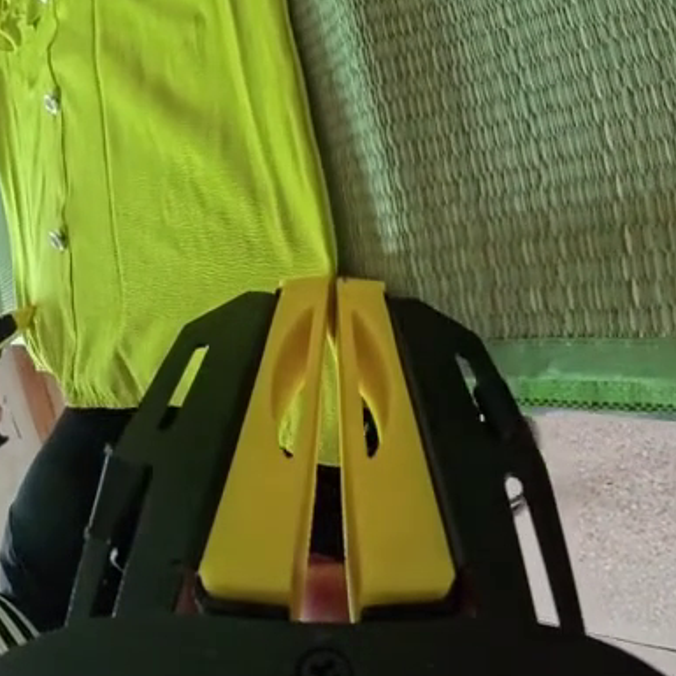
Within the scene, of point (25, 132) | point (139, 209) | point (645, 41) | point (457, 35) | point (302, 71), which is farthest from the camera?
point (25, 132)

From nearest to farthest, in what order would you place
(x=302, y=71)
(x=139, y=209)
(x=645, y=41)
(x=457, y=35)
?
1. (x=645, y=41)
2. (x=457, y=35)
3. (x=302, y=71)
4. (x=139, y=209)

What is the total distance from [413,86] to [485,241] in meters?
0.075

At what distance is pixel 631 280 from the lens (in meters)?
0.163

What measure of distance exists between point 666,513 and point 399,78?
3.579 ft

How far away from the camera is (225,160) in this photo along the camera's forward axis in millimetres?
289

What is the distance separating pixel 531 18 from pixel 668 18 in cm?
5.2

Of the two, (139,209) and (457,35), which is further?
(139,209)

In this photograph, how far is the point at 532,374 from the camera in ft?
0.662

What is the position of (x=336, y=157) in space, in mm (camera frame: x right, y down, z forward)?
(0, -91, 239)

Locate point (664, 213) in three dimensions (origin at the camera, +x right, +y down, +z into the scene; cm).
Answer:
(11.4, -4.1, 14.6)

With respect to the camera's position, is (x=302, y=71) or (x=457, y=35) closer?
(x=457, y=35)

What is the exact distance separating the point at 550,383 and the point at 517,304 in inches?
1.45

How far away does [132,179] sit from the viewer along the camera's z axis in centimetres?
36.6

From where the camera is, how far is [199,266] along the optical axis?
32.7 centimetres

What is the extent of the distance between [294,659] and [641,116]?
0.591 feet

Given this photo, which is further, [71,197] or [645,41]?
[71,197]

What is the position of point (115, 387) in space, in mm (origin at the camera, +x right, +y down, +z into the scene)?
(-215, 50, 447)

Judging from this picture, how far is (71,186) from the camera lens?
0.460m

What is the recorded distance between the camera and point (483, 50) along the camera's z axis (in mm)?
171

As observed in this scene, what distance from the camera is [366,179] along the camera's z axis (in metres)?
0.230

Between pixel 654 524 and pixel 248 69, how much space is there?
113.8 cm

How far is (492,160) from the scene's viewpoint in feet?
0.613
